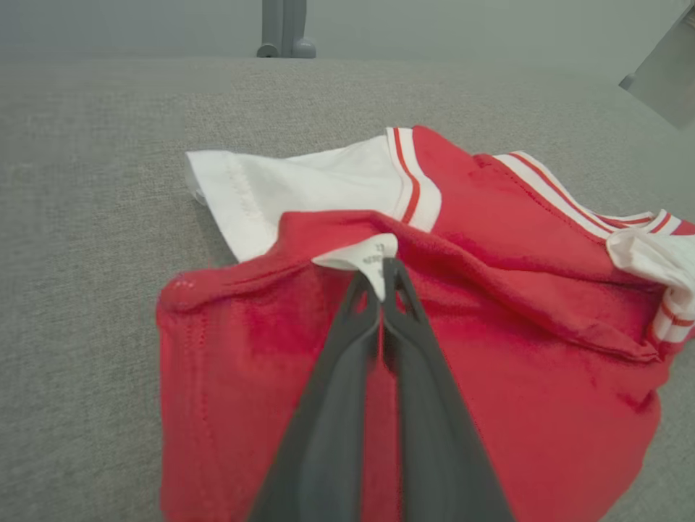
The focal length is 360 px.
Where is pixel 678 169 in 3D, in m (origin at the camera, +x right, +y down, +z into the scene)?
(0.333, -0.092, 0.325)

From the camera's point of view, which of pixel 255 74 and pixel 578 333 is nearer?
pixel 578 333

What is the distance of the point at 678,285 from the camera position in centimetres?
16.1

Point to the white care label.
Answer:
[359,255]

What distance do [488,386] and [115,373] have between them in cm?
14.4

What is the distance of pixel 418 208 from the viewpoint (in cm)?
15.9

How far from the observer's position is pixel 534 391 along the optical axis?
0.151 m

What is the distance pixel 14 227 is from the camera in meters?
0.151

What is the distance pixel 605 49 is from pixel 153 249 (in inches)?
39.12

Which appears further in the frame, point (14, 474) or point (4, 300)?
point (4, 300)

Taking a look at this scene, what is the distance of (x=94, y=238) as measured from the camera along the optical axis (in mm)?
155

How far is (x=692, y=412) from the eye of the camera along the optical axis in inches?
7.09

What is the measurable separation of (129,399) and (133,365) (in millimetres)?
12

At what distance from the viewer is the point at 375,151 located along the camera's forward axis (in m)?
0.181

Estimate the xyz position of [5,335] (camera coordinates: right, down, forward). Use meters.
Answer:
(-0.123, 0.027, 0.129)

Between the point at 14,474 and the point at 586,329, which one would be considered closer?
the point at 14,474

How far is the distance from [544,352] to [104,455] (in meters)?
0.175

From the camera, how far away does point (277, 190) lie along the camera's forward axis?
155 mm
